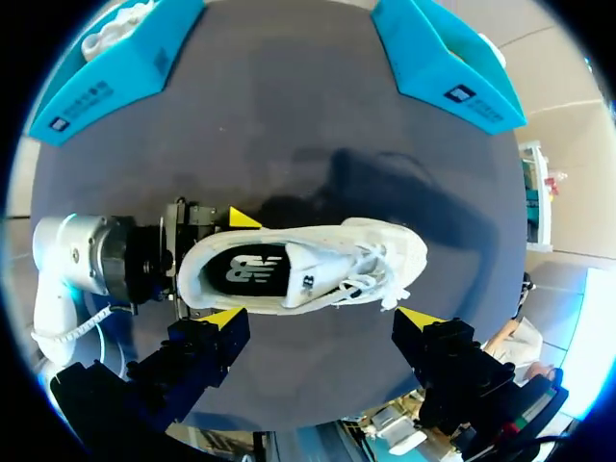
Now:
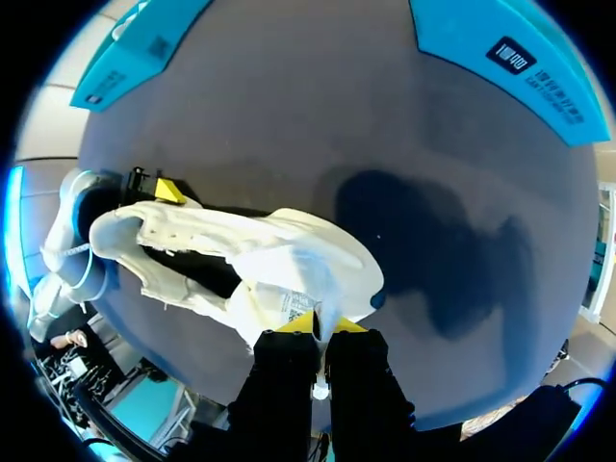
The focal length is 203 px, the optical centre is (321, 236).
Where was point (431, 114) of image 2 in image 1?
[413, 140]
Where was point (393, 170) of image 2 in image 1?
[402, 181]
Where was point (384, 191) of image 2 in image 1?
[401, 194]
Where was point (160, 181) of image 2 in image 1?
[232, 209]
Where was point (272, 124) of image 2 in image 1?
[323, 154]
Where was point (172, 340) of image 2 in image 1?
[235, 386]
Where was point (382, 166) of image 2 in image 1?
[397, 179]
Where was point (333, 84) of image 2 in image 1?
[357, 123]
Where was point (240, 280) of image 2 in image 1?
hidden
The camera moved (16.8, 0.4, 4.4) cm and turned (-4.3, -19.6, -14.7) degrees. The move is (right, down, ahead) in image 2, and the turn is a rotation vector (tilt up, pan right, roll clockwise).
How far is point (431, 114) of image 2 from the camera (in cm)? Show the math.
In image 1: (413, 140)
Lens distortion: too large to triangulate
Depth by eye ≈ 16.5 cm
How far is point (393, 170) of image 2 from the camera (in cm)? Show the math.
In image 1: (402, 181)
Lens distortion: too large to triangulate
Depth by eye ≈ 18.1 cm
